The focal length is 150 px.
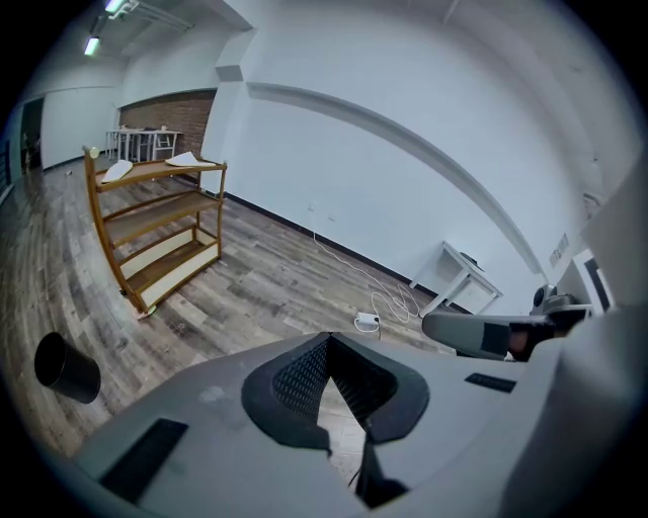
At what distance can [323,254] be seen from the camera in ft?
5.515

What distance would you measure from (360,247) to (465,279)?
1.537m

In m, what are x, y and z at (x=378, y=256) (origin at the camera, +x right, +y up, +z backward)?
(0.620, 0.039, -1.837)

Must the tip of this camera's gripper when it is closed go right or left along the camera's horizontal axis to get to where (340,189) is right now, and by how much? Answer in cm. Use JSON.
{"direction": "right", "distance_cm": 13.1}

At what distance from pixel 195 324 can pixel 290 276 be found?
0.736m

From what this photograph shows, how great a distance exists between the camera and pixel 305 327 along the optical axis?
920mm

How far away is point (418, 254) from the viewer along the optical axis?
171.2 cm

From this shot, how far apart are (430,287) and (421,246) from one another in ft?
2.146

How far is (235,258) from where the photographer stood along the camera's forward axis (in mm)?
1113

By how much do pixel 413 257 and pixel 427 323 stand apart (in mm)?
1891

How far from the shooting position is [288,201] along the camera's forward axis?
1.724 m

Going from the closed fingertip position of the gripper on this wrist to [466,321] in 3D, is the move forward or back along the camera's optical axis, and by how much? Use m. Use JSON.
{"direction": "back", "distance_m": 0.021}

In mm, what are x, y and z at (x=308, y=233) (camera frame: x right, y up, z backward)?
(-237, 325, -1861)

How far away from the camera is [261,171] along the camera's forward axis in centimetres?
159.6

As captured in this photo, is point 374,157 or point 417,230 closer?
point 374,157

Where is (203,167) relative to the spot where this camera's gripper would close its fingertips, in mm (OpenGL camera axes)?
(-635, 519, -470)

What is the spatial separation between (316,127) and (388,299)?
1921 mm

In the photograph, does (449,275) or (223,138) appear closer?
(223,138)

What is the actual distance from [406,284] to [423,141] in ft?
5.502

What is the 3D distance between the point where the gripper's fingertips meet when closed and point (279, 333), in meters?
0.855

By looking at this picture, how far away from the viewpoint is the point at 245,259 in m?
1.157

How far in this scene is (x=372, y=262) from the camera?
1883 mm

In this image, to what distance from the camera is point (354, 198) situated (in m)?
1.571

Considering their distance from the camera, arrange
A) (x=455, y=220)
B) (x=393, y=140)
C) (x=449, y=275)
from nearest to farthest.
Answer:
(x=393, y=140)
(x=455, y=220)
(x=449, y=275)

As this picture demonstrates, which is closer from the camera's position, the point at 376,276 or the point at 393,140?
the point at 393,140

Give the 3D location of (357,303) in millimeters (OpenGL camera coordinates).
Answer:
(262, -376, -1291)

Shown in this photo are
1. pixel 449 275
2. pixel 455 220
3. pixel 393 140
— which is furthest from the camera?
pixel 449 275
